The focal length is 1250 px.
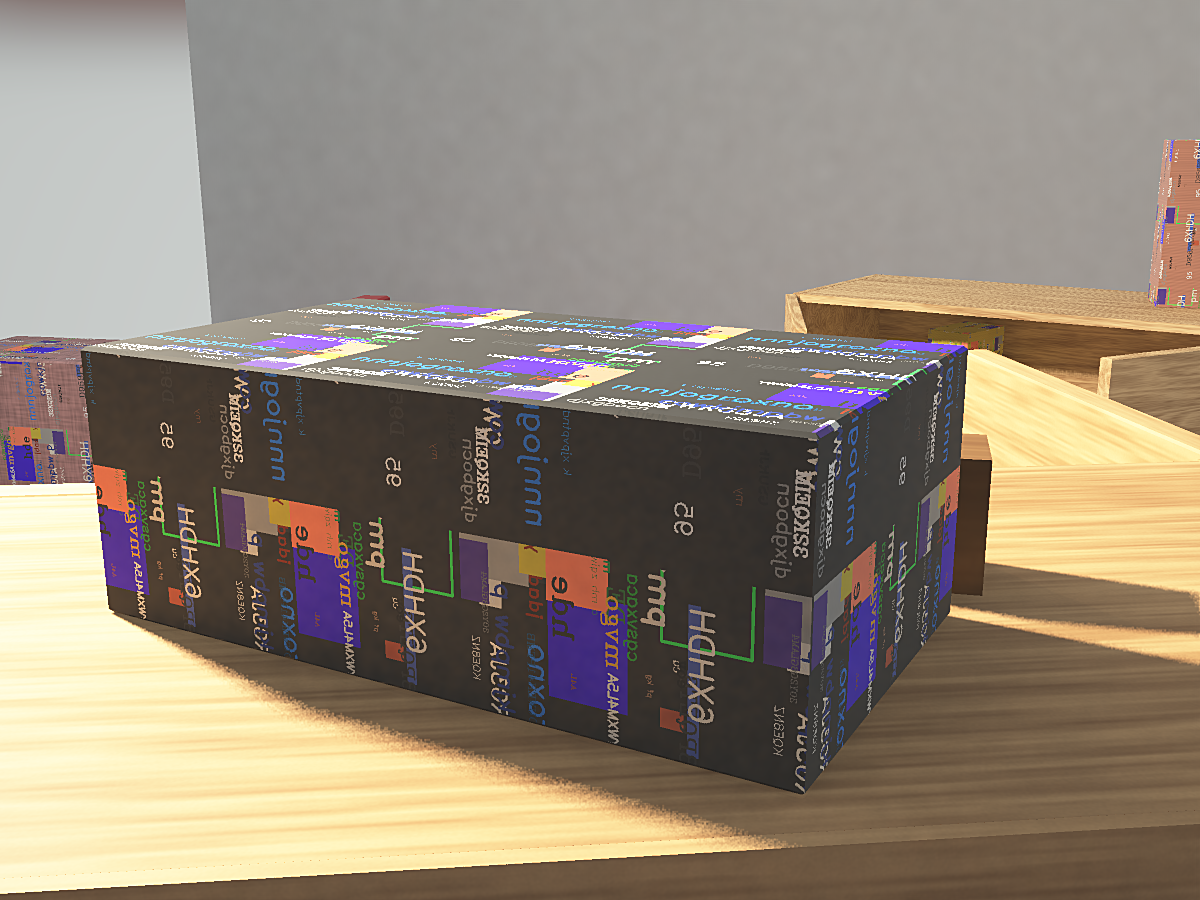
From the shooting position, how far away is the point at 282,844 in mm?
195

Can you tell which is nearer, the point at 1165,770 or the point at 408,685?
the point at 1165,770

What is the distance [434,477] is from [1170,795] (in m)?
0.138

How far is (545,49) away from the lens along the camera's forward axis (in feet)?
14.823

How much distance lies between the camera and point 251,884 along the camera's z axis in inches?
7.34

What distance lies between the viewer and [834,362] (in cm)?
25.1

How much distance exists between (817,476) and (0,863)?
13.8 centimetres

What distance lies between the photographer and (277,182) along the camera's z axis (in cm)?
549.5

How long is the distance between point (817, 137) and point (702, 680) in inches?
155.86

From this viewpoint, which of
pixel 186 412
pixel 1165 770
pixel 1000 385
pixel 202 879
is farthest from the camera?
pixel 1000 385

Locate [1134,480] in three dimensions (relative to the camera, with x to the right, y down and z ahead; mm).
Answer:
(167, 10, 393)

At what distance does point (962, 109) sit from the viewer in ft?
12.111

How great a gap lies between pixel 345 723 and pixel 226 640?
0.050 meters

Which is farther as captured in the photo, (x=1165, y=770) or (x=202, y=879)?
(x=1165, y=770)

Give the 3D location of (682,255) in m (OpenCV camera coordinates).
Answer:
(0.287, -0.676, 4.358)

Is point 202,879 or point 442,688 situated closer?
point 202,879

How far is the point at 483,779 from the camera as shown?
21.4 cm

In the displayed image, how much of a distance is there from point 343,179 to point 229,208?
2.535ft

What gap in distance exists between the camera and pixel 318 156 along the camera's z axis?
5.312m

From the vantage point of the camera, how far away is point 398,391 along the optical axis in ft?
0.761

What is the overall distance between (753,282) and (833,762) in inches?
160.32

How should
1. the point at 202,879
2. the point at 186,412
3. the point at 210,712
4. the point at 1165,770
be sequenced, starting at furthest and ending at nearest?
the point at 186,412 > the point at 210,712 > the point at 1165,770 > the point at 202,879

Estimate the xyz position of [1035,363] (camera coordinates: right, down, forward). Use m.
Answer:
(0.621, -0.123, 1.790)
